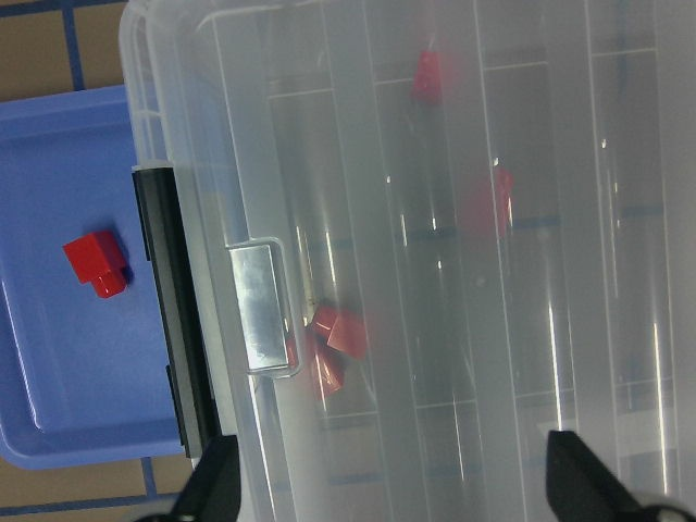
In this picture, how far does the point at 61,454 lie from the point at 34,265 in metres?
0.180

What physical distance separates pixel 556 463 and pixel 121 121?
17.55 inches

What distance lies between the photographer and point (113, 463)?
1.649 ft

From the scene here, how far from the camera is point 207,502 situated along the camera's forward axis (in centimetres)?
11.4

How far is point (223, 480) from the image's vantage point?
0.128 m

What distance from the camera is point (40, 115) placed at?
16.96 inches

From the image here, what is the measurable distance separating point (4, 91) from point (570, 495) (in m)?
0.535

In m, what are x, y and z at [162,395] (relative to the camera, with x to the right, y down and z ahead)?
(-0.184, 0.129, 0.492)

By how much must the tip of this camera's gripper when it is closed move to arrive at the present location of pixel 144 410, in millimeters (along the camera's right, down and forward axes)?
(-215, 87, 334)

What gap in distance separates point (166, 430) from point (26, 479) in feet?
0.531

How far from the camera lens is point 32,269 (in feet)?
1.558

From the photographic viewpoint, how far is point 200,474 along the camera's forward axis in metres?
0.122

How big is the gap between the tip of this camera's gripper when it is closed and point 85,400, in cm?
43.6

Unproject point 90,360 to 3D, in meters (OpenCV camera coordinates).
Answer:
(-0.251, 0.094, 0.487)

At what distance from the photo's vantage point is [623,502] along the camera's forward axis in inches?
4.30

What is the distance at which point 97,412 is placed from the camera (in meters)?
0.494

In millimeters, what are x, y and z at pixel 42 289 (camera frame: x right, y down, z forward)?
(-292, 25, 478)

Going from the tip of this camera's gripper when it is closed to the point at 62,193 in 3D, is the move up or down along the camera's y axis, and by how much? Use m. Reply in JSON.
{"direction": "up", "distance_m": 0.122}

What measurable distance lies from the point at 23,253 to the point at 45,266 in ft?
0.076

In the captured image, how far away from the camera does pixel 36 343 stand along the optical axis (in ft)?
1.589

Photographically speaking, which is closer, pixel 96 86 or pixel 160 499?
pixel 96 86
